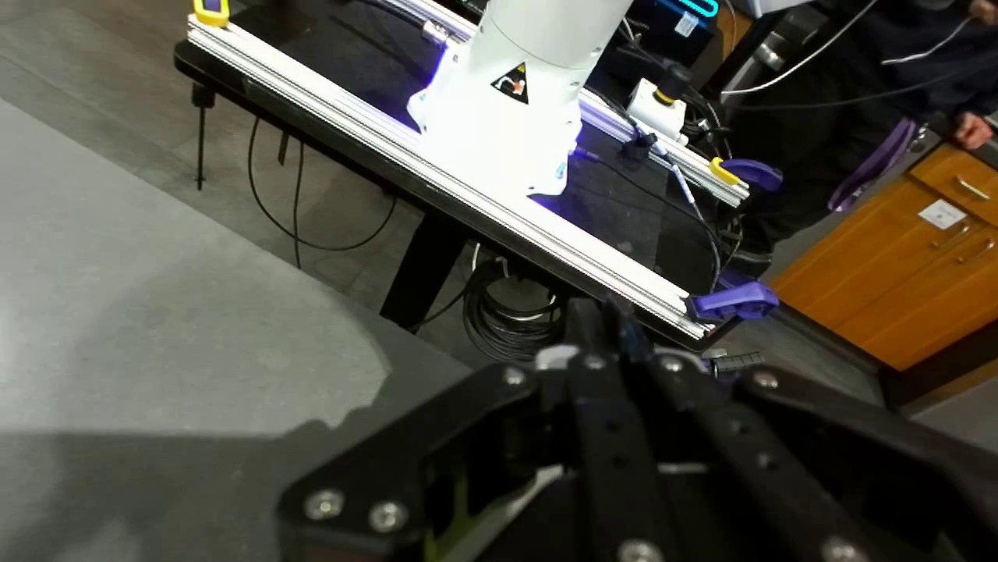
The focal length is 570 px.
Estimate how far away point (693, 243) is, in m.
0.670
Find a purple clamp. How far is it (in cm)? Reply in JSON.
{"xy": [746, 301], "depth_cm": 52.5}
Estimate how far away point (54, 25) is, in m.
1.576
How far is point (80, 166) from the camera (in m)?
0.322
